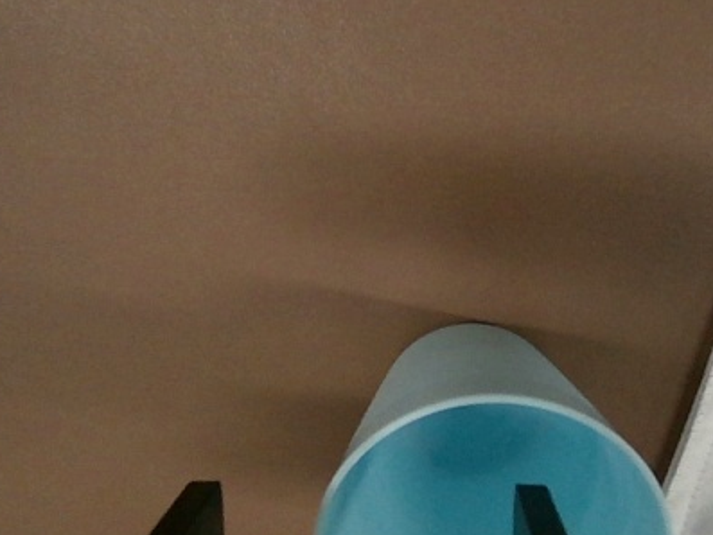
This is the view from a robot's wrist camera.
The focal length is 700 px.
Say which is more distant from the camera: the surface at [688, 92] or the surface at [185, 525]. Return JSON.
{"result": "surface at [688, 92]"}
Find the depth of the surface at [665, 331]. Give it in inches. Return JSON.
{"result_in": 8.5}
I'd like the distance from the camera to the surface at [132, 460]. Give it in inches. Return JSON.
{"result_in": 9.4}
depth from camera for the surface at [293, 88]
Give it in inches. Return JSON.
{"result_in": 8.2}
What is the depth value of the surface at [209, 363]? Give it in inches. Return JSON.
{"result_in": 9.1}
